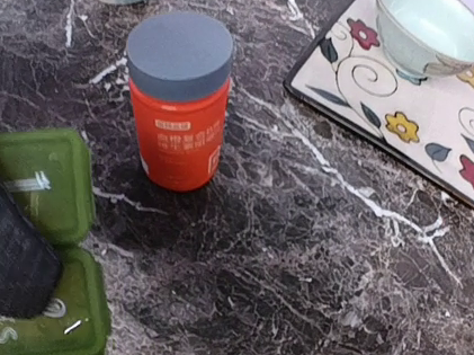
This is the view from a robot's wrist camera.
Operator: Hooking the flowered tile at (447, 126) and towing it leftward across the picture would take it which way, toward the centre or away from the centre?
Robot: Toward the centre.
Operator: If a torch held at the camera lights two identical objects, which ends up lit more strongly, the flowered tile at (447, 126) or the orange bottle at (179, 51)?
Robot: The orange bottle.
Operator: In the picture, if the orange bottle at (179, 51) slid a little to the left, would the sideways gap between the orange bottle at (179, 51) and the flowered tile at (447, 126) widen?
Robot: Yes.
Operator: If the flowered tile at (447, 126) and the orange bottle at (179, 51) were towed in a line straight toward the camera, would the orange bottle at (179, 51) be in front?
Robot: Yes.
